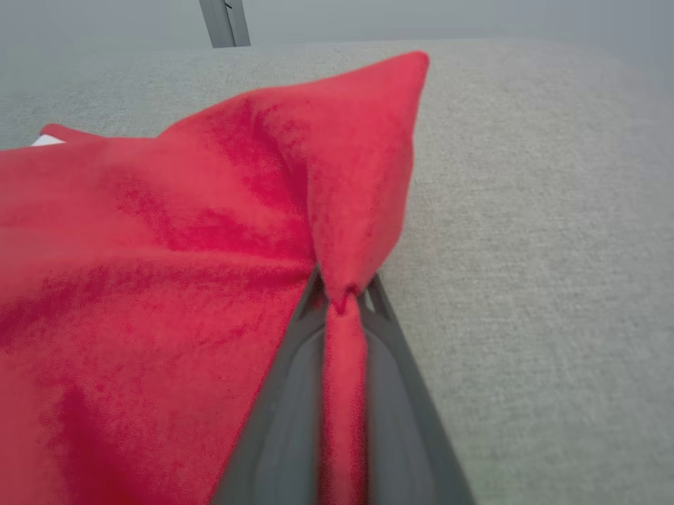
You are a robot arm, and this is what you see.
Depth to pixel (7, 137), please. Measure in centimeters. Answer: 20.6
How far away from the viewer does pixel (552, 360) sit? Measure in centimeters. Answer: 11.5
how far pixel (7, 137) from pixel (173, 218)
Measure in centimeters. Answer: 16.6
